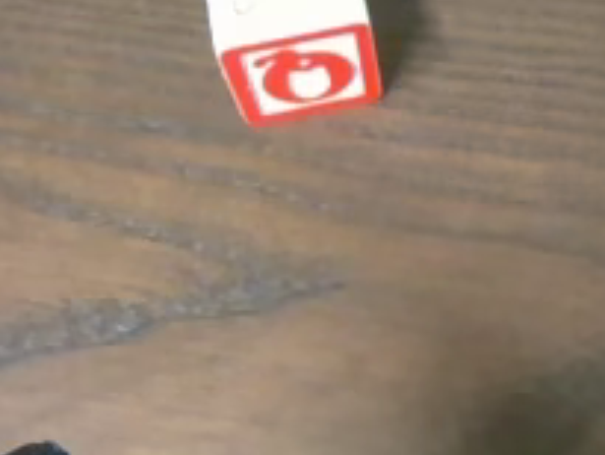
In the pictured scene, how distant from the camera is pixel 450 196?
19.8cm

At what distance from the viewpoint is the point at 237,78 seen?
195 millimetres

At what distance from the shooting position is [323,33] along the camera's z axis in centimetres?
18.5

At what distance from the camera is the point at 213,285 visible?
0.20m

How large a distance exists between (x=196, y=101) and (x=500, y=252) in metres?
0.07

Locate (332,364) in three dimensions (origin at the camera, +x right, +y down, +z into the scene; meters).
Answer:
(0.006, 0.026, 0.189)

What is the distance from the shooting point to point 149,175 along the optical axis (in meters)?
0.21

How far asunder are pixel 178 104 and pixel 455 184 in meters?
0.06

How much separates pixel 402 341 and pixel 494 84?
2.40 inches

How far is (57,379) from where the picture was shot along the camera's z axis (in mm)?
197

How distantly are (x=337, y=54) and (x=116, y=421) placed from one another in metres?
0.08

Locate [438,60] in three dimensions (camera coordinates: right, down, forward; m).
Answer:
(0.030, -0.037, 0.212)

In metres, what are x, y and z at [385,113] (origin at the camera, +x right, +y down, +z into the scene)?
(0.018, -0.025, 0.209)

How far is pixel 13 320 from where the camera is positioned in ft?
0.67

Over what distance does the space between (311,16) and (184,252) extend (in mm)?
54

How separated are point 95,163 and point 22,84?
27 millimetres

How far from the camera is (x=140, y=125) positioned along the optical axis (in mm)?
217

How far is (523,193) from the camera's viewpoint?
196 millimetres
